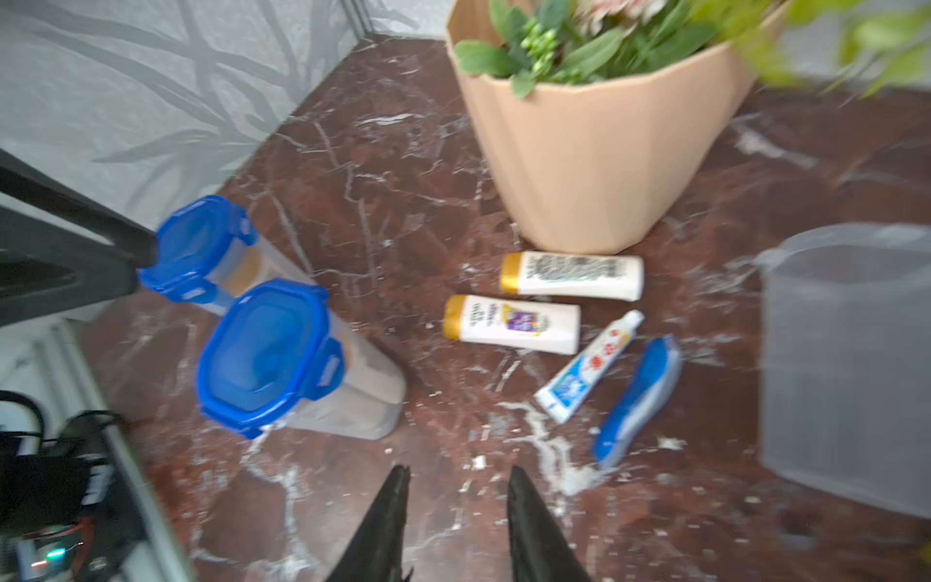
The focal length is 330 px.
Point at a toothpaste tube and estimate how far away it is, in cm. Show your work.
Location: (560, 396)
Edge pixels: (546, 411), (642, 321)
Apparent size = √((642 - 546)² + (411 - 321)²) = 132 px
Real size ≈ 11.2 cm
Distance = focal length · real size / apparent size = 330 · 11.2 / 132 = 28.0 cm
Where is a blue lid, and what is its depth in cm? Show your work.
Location: (273, 356)
Edge pixels: (198, 395), (328, 318)
Apparent size = √((328 - 198)² + (395 - 318)²) = 151 px
Real size ≈ 8.6 cm
Distance = focal length · real size / apparent size = 330 · 8.6 / 151 = 18.8 cm
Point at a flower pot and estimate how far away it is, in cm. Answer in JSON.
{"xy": [596, 152], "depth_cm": 19.2}
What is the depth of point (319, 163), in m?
0.515
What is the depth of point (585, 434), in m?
0.259
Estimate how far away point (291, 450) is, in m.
0.319
